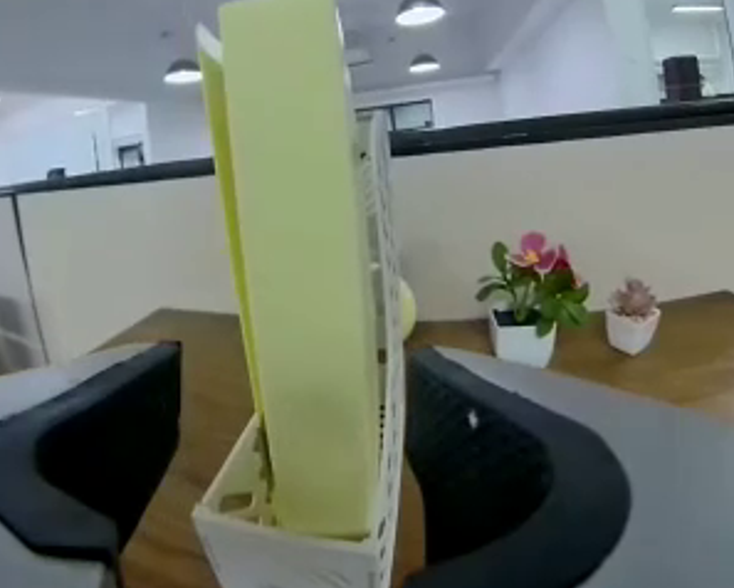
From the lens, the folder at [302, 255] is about 0.102 m away.
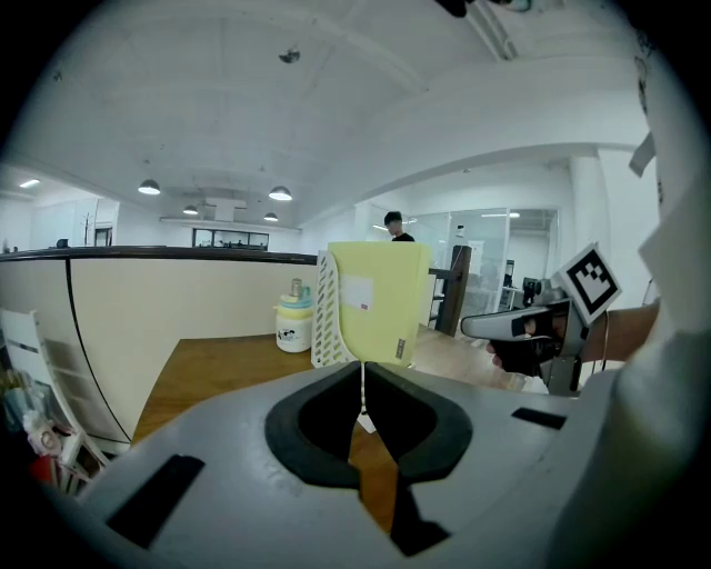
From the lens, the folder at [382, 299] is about 0.258 m away.
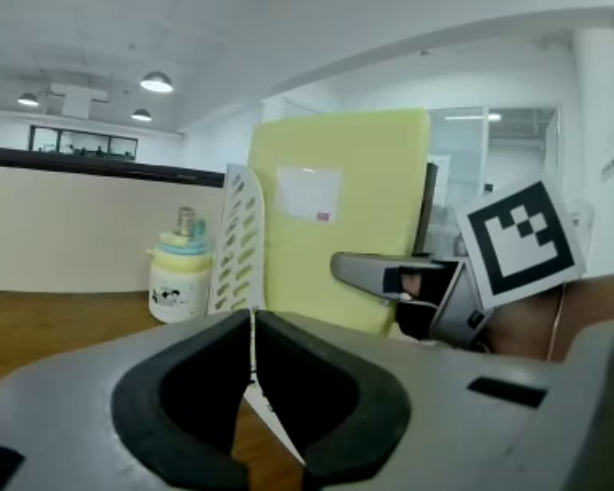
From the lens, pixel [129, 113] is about 3.928 m away.
